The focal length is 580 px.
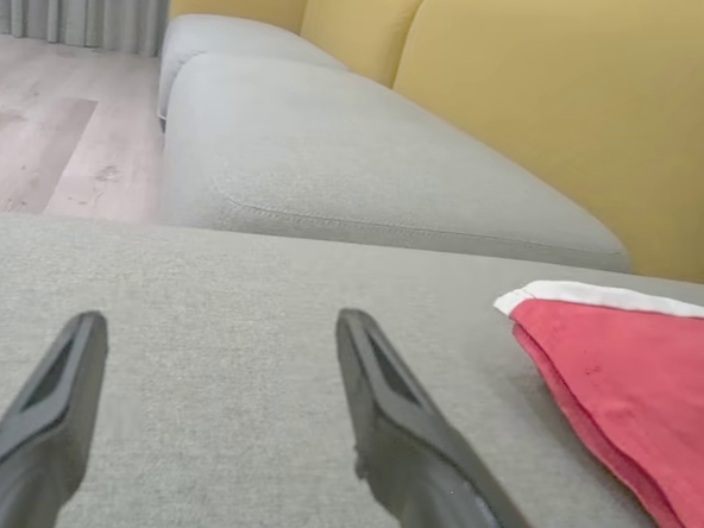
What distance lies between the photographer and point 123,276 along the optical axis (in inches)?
12.85

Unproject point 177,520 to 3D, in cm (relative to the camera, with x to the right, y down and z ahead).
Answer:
(-6.0, 9.1, 19.5)

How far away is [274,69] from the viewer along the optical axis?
1308mm

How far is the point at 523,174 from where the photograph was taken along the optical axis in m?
0.97

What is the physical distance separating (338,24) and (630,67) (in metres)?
1.46

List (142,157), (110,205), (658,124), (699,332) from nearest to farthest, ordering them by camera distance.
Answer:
(699,332) → (658,124) → (110,205) → (142,157)

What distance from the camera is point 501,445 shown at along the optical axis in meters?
0.28

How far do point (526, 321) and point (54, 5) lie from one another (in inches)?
144.32

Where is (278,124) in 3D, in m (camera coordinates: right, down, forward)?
(-0.108, -0.206, 0.864)

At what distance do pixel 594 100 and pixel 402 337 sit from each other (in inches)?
30.93

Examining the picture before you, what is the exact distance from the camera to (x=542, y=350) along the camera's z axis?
300 mm

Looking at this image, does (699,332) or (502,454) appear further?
(699,332)

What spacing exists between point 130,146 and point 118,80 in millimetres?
1041

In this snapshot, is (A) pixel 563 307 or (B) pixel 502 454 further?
(A) pixel 563 307

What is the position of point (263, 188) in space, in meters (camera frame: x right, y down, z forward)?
(-0.100, -0.086, 0.661)

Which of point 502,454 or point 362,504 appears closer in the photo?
point 362,504

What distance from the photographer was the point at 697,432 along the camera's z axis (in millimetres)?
267

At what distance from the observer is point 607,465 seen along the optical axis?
0.27 meters

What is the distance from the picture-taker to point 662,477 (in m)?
0.25

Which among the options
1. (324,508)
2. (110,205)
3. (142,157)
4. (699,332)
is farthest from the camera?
(142,157)

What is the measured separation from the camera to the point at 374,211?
27.00 inches

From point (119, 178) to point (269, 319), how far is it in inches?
52.78

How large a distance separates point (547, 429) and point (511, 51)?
105.7cm
